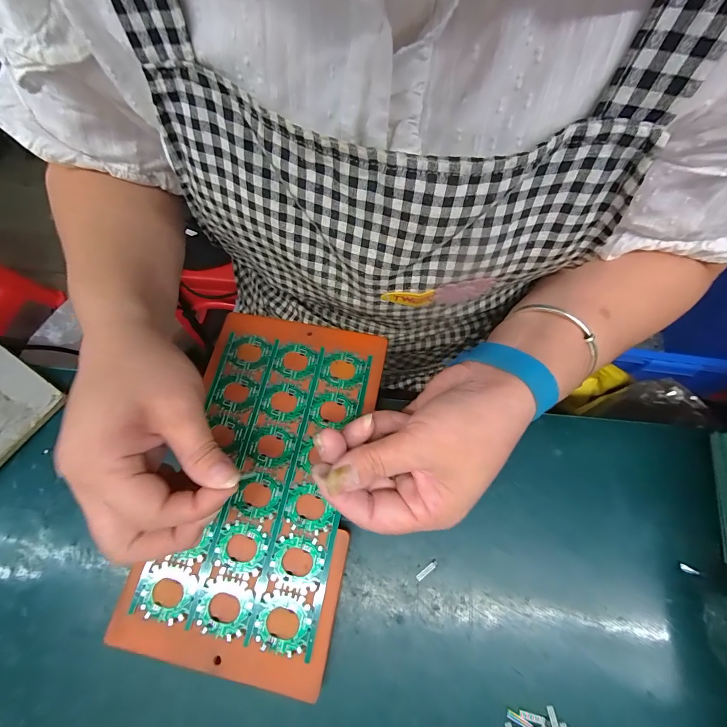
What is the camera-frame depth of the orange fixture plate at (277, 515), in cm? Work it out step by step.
Opposite edges: (308, 325), (209, 675)
Physical size across the line of sight ≈ 26.5 cm
Apparent size = √((308 - 209)² + (675 - 325)²) = 364 px
Focal length ≈ 340 px
Distance from the camera = focal length · physical size / apparent size = 340 · 26.5 / 364 = 24.8 cm
